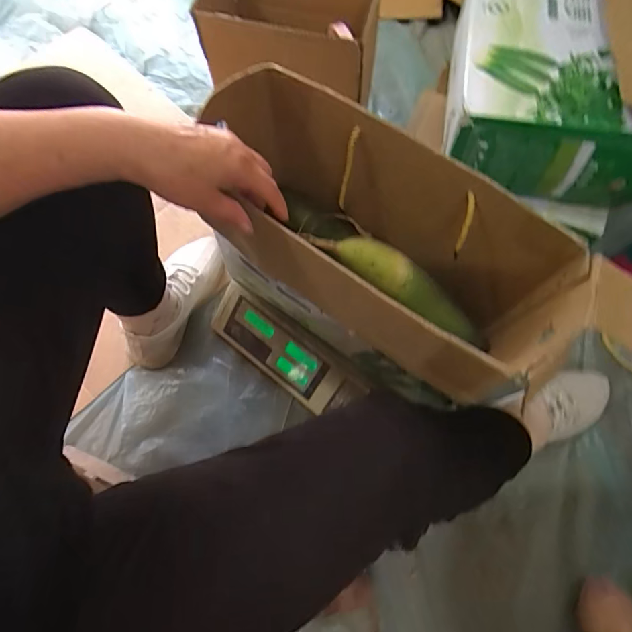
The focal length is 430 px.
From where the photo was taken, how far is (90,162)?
293 mm

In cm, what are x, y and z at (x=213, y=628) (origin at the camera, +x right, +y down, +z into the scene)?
(-7.4, 22.6, 31.0)

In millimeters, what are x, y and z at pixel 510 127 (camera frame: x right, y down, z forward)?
(239, -232, 529)

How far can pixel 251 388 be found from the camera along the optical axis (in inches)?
26.87

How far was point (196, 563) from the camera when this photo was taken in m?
0.322

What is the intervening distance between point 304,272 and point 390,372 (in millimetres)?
176

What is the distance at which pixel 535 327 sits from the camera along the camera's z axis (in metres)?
0.429

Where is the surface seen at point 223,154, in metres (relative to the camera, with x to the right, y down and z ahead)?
(-0.068, -0.120, 0.319)

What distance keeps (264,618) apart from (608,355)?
2.179 feet

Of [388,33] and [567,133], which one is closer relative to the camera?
[567,133]

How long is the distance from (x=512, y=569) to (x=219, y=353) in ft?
1.724

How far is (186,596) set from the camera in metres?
0.315

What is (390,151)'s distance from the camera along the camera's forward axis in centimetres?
44.3

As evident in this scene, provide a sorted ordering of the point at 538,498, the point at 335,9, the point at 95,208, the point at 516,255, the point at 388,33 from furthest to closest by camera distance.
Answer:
the point at 388,33
the point at 335,9
the point at 538,498
the point at 95,208
the point at 516,255

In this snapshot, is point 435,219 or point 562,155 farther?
point 562,155

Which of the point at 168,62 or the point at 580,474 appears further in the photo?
the point at 168,62

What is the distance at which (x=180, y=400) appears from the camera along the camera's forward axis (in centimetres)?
68.0

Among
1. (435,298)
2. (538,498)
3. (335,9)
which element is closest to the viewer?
(435,298)

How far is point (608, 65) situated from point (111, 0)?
40.70 inches

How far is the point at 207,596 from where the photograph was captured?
31.7 centimetres

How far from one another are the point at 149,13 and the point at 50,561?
1.134 metres

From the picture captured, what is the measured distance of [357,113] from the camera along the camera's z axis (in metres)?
0.423

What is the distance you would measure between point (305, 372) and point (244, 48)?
0.523 metres
